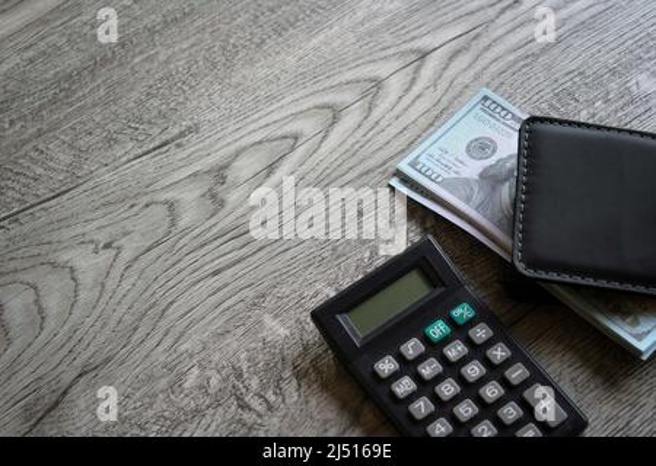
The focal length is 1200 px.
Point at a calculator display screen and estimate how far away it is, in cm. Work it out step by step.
Pixel: (388, 302)
Opposite edges: (352, 326), (427, 277)
Size in the image = sqrt((427 - 352)**2 + (326 - 277)**2) = 90 px
Real size ~ 4.1 cm
Distance from the camera = focal length * real size / size in the image = 1200 * 4.1 / 90 = 54.7 cm
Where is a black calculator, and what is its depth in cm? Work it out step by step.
Pixel: (440, 356)
Opposite edges: (344, 291), (575, 434)
Size in the image = sqrt((575 - 344)**2 + (434 - 291)**2) = 272 px
Real size ~ 12.0 cm
Distance from the camera = focal length * real size / size in the image = 1200 * 12.0 / 272 = 52.9 cm
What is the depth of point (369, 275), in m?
0.55
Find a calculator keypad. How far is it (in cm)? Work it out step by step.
Pixel: (467, 377)
Opposite edges: (388, 354), (563, 421)
Size in the image = sqrt((563 - 388)**2 + (421 - 354)**2) = 187 px
Real size ~ 8.2 cm
Distance from the camera = focal length * real size / size in the image = 1200 * 8.2 / 187 = 52.6 cm
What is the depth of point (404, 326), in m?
0.54
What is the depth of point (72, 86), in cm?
61.3
